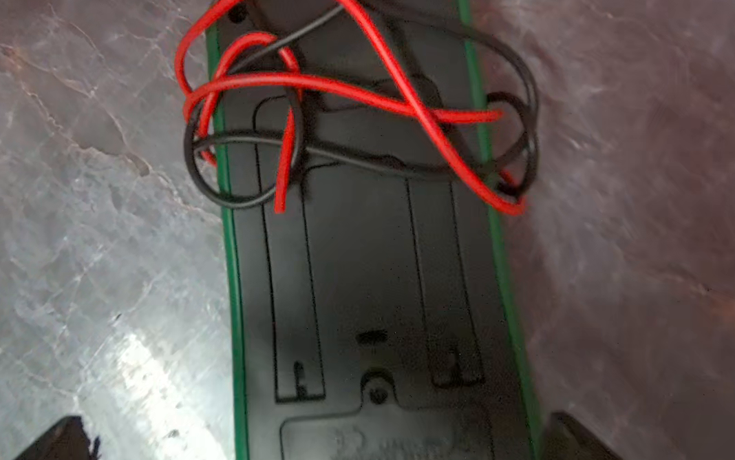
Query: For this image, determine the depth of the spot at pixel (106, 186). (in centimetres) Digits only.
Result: 15.9
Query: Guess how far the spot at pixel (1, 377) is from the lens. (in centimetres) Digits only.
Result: 15.8
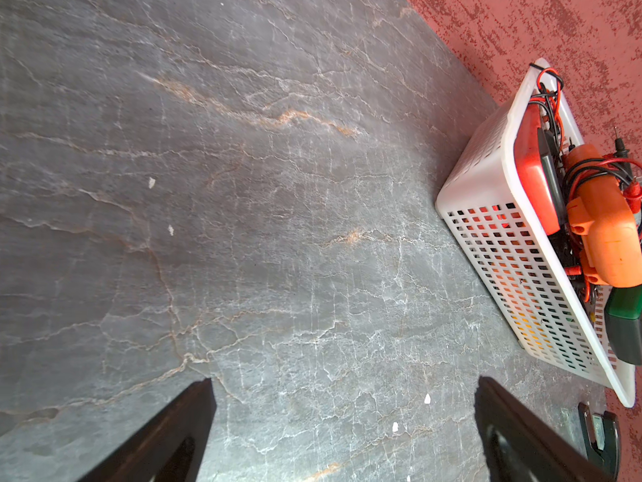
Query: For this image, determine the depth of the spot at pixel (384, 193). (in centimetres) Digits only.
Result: 27.9
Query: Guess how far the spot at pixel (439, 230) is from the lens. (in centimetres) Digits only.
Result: 31.9
